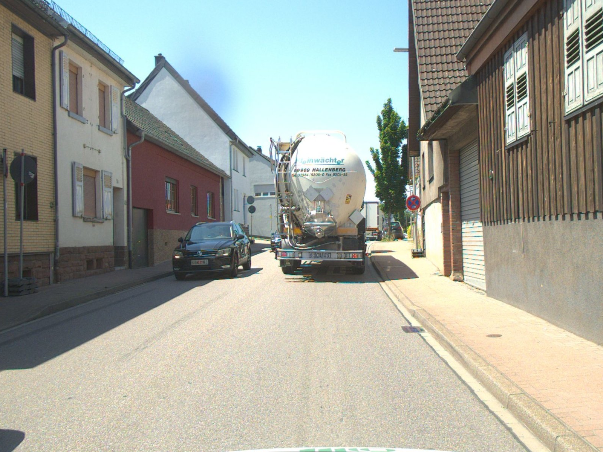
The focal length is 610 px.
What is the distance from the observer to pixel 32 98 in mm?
14563

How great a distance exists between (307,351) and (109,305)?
640 cm

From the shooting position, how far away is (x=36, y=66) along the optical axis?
581 inches

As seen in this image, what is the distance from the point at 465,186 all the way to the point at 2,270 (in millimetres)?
10675

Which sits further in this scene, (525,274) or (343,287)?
(343,287)

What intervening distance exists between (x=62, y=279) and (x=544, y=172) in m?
12.5

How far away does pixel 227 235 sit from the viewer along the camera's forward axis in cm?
2002

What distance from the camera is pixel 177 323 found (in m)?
9.52

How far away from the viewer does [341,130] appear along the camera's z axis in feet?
53.5

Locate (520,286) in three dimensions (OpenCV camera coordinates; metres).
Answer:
(3.40, 0.89, 9.39)

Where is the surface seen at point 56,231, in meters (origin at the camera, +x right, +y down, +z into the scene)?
(-6.16, 0.13, 15.46)

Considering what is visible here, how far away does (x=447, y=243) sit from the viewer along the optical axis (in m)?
16.5

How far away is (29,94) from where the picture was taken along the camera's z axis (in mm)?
14616

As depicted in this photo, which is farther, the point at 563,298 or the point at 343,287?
the point at 343,287

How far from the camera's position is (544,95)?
798cm

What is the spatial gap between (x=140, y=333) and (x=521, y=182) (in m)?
5.96

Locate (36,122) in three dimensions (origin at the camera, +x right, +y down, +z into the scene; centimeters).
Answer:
(-633, -236, 1470)

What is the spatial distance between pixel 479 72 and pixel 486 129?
108cm

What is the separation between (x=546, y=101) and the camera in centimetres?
793

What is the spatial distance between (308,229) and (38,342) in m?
8.75

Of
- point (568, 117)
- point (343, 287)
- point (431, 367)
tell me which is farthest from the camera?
point (343, 287)

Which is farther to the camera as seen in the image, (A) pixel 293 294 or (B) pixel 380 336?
(A) pixel 293 294

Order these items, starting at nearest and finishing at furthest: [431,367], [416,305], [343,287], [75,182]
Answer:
1. [431,367]
2. [416,305]
3. [343,287]
4. [75,182]
